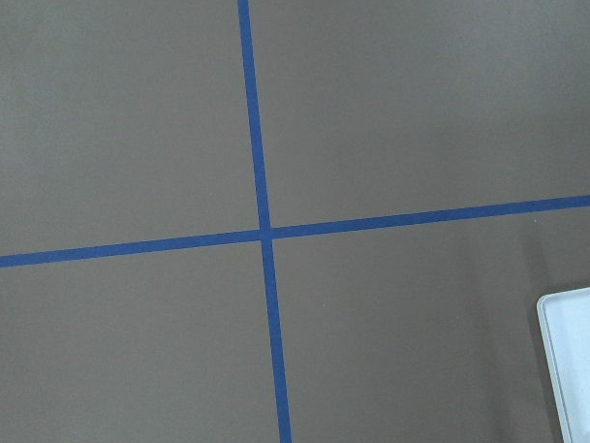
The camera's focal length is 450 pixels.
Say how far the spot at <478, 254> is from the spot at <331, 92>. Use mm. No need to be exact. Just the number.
198
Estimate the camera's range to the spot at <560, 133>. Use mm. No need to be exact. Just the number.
417
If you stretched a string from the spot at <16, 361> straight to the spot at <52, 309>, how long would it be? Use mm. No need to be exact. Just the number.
53
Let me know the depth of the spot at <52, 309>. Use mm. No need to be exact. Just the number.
392
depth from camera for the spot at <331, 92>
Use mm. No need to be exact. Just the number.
418
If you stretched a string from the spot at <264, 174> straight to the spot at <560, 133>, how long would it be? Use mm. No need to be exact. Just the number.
275
